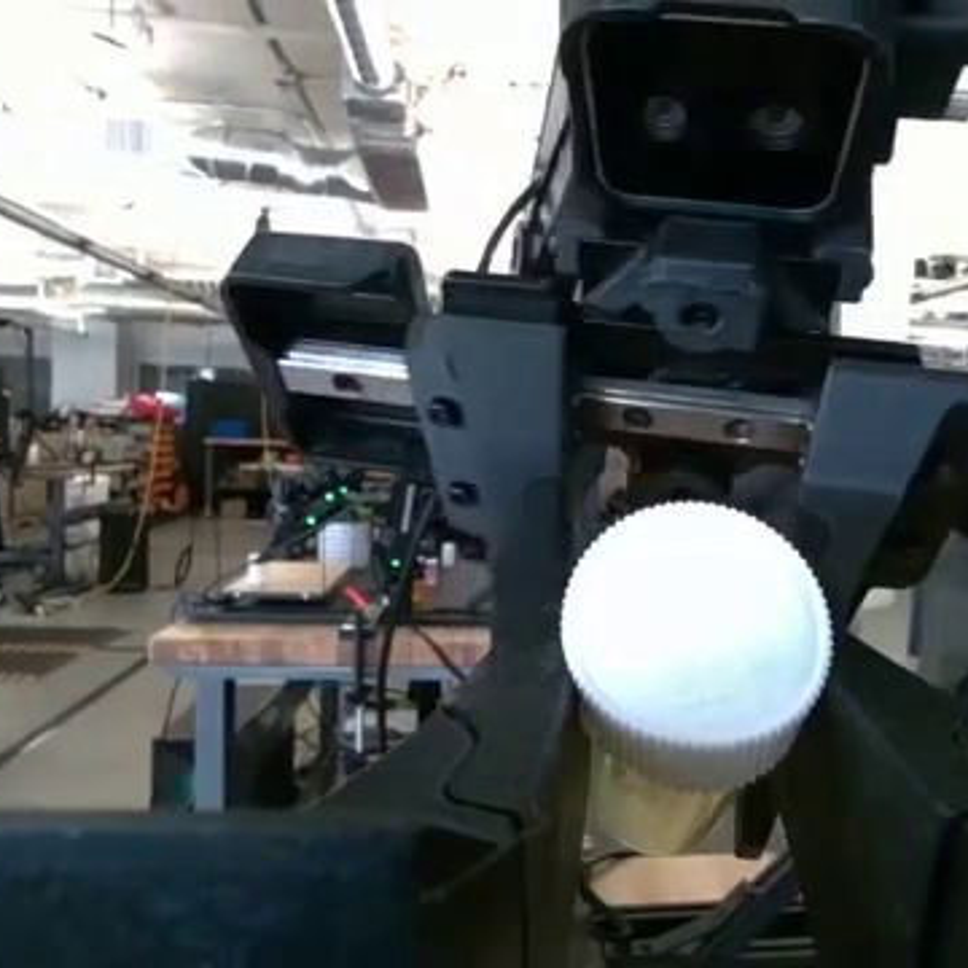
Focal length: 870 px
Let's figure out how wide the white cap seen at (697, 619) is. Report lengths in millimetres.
Maybe 25 millimetres.
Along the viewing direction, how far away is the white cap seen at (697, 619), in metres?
About 0.083 metres.
